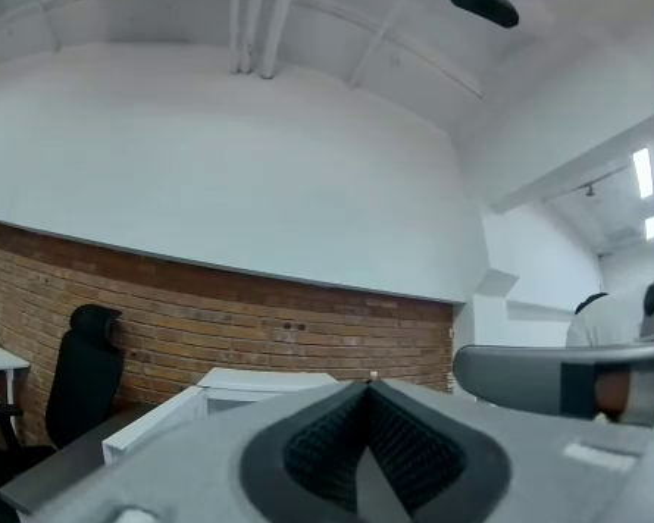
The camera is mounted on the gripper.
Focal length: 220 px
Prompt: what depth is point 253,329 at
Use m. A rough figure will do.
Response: 1.04 metres

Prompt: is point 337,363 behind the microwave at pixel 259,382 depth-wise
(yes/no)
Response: yes

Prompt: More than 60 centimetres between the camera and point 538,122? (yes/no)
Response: yes

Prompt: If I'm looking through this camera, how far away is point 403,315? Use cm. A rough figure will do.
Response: 128 centimetres

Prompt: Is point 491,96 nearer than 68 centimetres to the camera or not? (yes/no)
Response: no

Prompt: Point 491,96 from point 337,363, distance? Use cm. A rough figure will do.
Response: 237 centimetres

